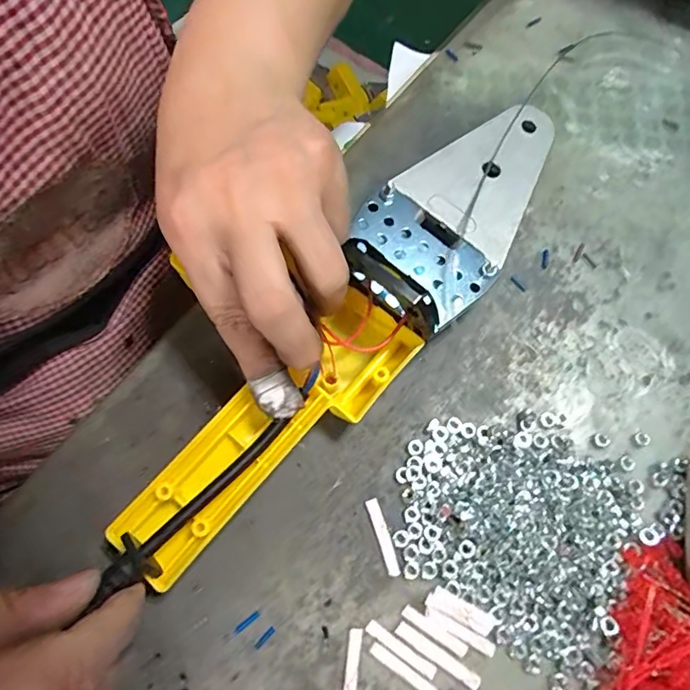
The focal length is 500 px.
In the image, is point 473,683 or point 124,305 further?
point 124,305

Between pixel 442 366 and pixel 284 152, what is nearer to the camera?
pixel 284 152

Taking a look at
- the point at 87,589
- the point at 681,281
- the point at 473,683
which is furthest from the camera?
the point at 681,281

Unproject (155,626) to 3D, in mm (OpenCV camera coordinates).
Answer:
(-77, 114, 202)

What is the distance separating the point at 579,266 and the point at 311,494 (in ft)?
0.593

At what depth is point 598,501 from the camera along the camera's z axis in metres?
0.219

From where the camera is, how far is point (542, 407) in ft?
0.787

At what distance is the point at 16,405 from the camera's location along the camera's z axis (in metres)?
0.311

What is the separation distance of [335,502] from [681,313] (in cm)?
20.3

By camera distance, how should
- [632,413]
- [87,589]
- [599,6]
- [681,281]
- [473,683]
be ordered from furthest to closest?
[599,6] → [681,281] → [632,413] → [473,683] → [87,589]

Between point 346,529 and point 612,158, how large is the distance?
0.824 ft

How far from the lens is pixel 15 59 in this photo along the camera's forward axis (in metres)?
0.181

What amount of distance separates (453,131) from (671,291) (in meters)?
0.147

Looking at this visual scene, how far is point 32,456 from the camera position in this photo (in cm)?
34.1

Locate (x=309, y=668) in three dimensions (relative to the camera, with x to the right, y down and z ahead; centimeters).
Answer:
(-1.4, 13.1, 20.2)

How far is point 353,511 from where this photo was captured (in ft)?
0.726

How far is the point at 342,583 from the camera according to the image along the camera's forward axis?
8.36 inches

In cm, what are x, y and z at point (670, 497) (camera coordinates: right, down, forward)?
(14.8, 6.9, 22.7)

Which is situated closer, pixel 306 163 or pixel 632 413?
pixel 306 163

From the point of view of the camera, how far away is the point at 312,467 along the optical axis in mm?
227

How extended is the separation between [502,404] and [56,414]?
270 mm

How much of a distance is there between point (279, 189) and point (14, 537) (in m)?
0.183

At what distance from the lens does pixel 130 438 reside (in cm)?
22.9
